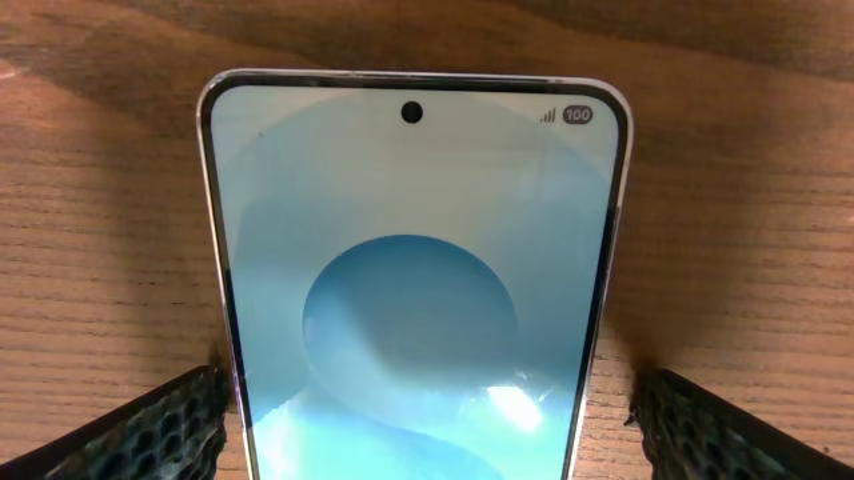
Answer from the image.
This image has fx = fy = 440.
Operator question: how far should I jog the arm left/right and up/down to center on the phone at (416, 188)? Use m. -> It needs 0.001m to the left and 0.047m up.
please estimate depth for the phone
Use m. -> 0.076m, roughly.
